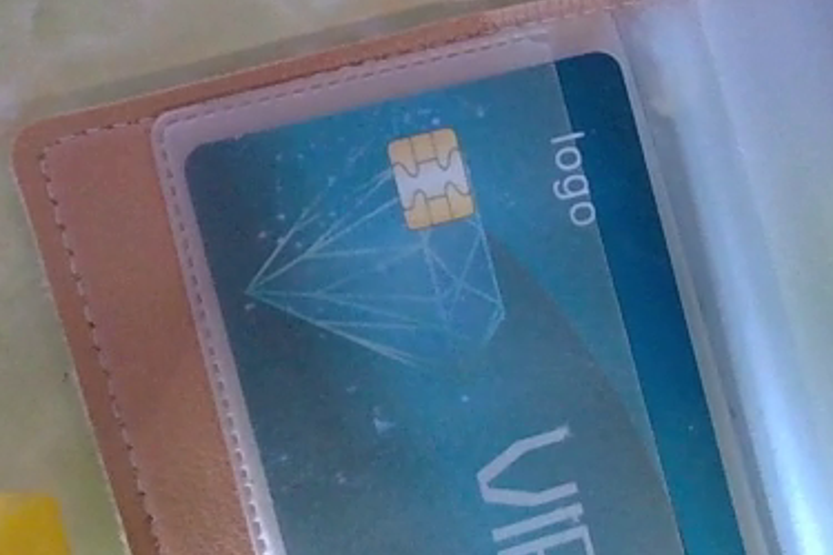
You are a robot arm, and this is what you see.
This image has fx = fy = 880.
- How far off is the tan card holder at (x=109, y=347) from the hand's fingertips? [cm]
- Distance from the fingertips to the tan card holder at (x=109, y=347): 4.8 centimetres.
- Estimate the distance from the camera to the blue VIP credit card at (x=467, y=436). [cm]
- The range from the camera to the blue VIP credit card at (x=467, y=436) is 10.5 centimetres.
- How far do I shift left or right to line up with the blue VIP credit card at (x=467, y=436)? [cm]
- I need to move sideways to line up with the blue VIP credit card at (x=467, y=436), and the move is 0.4 centimetres to the left.
